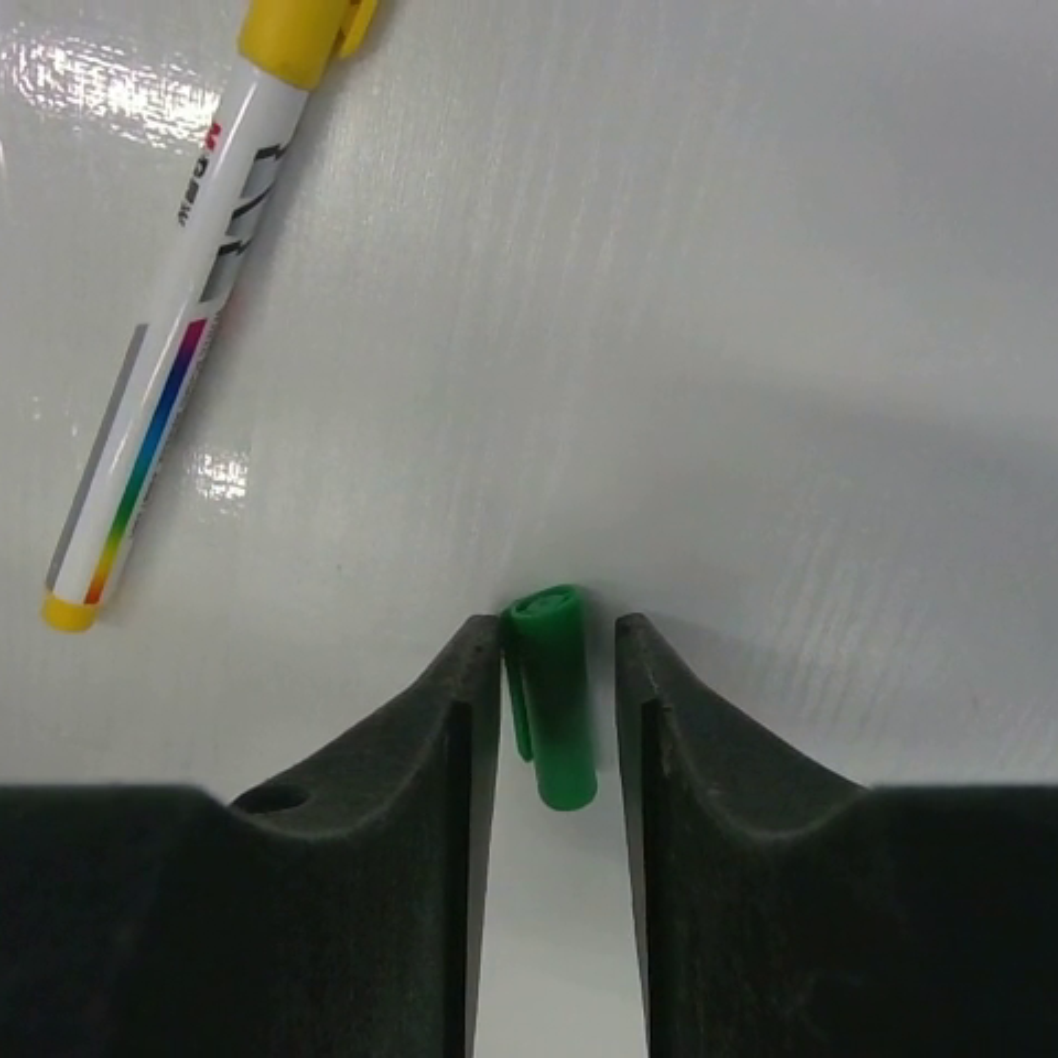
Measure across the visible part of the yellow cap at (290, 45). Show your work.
Actual span ≈ 1.5 cm
Edges: (241, 45), (358, 45)
Span in the image = 358 − 241 = 117 px
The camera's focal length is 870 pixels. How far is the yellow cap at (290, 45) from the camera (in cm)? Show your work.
Depth = focal length × actual span ÷ span in the image = 870 × 1.5 ÷ 117 = 11.2 cm
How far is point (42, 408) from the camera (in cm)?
14.4
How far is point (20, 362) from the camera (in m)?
0.141
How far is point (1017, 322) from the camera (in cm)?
12.5
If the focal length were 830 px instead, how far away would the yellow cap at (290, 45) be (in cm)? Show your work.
Depth = focal length × actual span ÷ span in the image = 830 × 1.5 ÷ 117 = 10.6 cm
